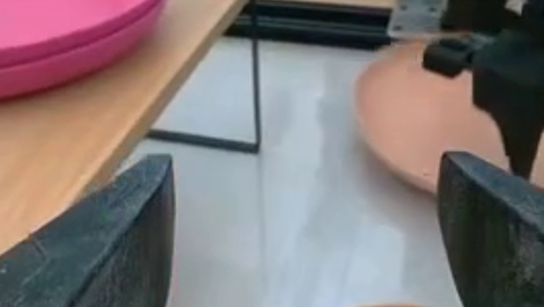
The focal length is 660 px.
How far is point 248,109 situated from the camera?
23.07 inches

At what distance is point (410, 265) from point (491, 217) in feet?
1.167

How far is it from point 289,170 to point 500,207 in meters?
0.429

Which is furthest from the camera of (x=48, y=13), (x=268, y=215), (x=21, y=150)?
(x=268, y=215)

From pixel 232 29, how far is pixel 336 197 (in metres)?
0.280

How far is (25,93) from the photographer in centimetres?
32.7

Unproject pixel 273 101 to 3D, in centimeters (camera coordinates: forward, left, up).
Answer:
(59.5, 0.0, 4.8)

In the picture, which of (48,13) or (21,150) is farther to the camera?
(48,13)

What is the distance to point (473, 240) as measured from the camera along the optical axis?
9.4cm

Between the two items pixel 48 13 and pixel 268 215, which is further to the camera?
pixel 268 215

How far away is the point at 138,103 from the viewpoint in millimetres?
321

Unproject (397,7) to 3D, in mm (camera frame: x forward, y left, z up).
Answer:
(703, -135, 157)

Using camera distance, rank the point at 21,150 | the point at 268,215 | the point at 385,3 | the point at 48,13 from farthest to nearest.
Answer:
1. the point at 385,3
2. the point at 268,215
3. the point at 48,13
4. the point at 21,150

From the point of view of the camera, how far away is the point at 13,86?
0.310 metres

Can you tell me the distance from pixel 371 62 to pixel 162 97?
30.9 centimetres

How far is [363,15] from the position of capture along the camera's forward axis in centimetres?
70.2

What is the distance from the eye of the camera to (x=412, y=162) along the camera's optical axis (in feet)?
1.653

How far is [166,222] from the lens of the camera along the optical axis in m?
0.101

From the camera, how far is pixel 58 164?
0.924ft

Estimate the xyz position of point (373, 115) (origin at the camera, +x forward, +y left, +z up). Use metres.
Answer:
(0.551, -0.083, 0.032)

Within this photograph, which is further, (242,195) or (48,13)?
(242,195)

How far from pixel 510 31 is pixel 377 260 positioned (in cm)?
16.5

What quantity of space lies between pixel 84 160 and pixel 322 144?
284mm
